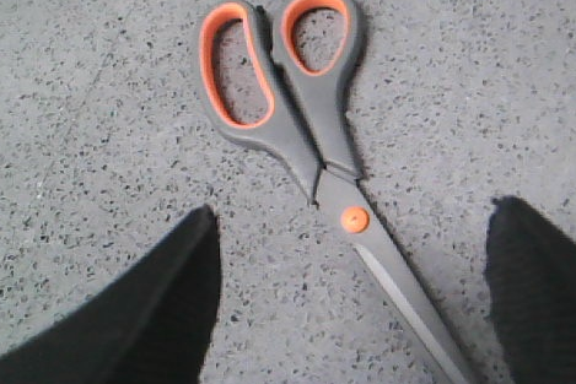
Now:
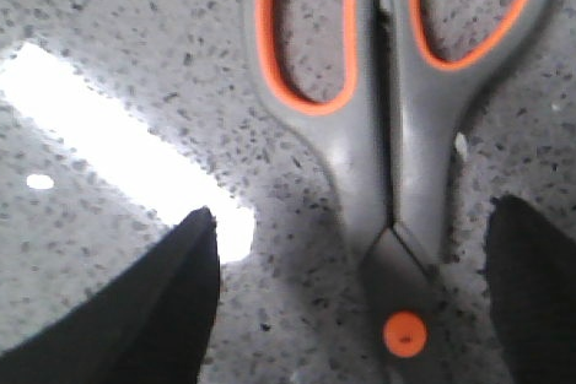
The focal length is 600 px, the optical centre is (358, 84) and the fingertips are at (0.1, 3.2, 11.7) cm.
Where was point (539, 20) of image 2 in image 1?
[363, 36]
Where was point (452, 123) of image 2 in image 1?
[336, 101]
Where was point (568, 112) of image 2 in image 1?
[400, 75]
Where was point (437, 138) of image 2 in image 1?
[330, 110]
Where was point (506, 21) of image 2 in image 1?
[342, 40]
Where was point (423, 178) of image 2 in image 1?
[331, 135]
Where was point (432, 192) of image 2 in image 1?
[339, 138]
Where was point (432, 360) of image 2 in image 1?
[381, 232]
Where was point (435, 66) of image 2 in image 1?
[314, 76]
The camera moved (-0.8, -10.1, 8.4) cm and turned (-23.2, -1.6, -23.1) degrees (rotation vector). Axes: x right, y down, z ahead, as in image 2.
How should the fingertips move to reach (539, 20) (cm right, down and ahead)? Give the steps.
In image 1: (363, 36)
Lens distortion: small
With the camera's turn undone = (363, 36) rotated by (23.2, 1.6, 23.1) degrees = (455, -214)
Disparity in y = -214 - 20 = -234 px
Pixels from centre = -214 - 84 = -298 px
Depth = (focal length * move down - pixels from centre * move ahead) / disparity = (600 * (-10.1) - (-298) * 8.4) / (-234) = (-6060 - (-2503.2)) / (-234) = -3556.8 / (-234) = 15.2 cm
Right of the camera = (x - centre x) * depth / focal length = (539 - 358) * 15.2 / 600 = 4.6 cm
Down from the camera = (y - centre y) * depth / focal length = (20 - 84) * 15.2 / 600 = -1.6 cm
From the fingertips = (right, down, depth) - fingertips = (4.6, -1.6, 15.2) - (0.1, 3.2, 11.7) = (4.5, -4.8, 3.5) cm
Is that point where the fingertips would close? no
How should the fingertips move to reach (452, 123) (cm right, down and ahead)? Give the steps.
In image 1: (336, 101)
Lens distortion: small
With the camera's turn undone = (336, 101) rotated by (23.2, 1.6, 23.1) degrees = (398, -154)
Disparity in y = -154 - 123 = -277 px
Pixels from centre = -154 - 84 = -238 px
Depth = (focal length * move down - pixels from centre * move ahead) / disparity = (600 * (-10.1) - (-238) * 8.4) / (-277) = (-6060 - (-1999.2)) / (-277) = -4060.8 / (-277) = 14.7 cm
Right of the camera = (x - centre x) * depth / focal length = (452 - 358) * 14.7 / 600 = 2.3 cm
Down from the camera = (y - centre y) * depth / focal length = (123 - 84) * 14.7 / 600 = 1.0 cm
From the fingertips = (right, down, depth) - fingertips = (2.3, 1.0, 14.7) - (0.1, 3.2, 11.7) = (2.2, -2.2, 3.0) cm
Is that point where the fingertips would close? no
